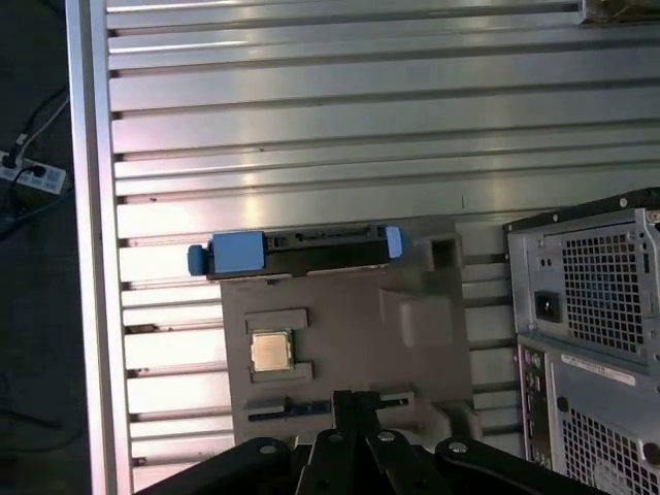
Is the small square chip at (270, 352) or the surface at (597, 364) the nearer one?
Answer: The surface at (597, 364).
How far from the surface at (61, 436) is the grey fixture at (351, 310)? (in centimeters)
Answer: Approx. 122.8 cm.
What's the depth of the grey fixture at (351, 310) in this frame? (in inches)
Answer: Approx. 14.5 in.
